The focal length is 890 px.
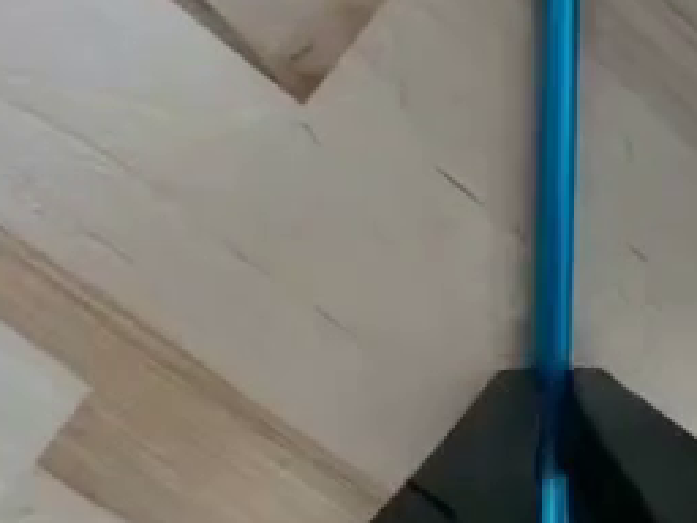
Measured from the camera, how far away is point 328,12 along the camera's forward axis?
99mm

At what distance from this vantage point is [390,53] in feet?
0.33

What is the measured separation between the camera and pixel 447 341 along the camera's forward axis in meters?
0.10

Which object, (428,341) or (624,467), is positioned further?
(428,341)

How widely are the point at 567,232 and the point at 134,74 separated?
52 millimetres

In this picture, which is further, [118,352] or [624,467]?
[118,352]

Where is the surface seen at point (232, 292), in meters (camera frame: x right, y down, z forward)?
(-0.013, 0.004, 0.108)

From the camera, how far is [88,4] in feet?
0.34

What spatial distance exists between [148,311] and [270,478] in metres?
0.03

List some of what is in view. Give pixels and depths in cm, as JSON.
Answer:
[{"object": "thin teal stick", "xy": [559, 83], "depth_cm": 9.6}]

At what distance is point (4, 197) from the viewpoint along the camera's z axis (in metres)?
0.11

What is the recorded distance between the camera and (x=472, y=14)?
97mm

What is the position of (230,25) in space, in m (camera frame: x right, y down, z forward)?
(-0.013, -0.026, 0.101)

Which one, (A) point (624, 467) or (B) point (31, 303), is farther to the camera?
(B) point (31, 303)

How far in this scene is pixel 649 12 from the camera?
9.4cm

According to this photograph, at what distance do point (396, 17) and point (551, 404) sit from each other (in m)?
0.05

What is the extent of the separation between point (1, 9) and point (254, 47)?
2.8 centimetres

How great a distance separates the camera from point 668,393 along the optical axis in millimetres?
103
